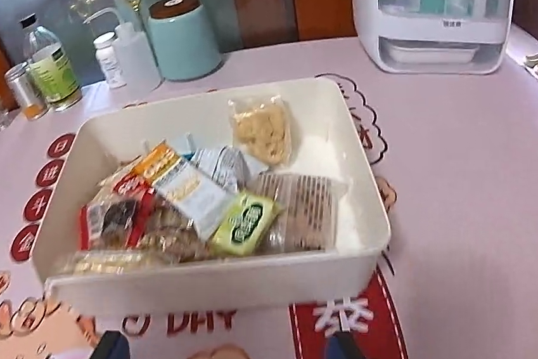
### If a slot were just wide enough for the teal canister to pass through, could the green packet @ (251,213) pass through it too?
Yes.

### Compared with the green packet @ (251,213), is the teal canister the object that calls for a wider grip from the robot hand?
Yes.

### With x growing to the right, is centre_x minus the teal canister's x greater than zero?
Yes.

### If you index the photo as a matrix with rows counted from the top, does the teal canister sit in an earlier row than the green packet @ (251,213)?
Yes.

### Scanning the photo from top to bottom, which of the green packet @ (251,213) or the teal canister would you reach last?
The green packet.

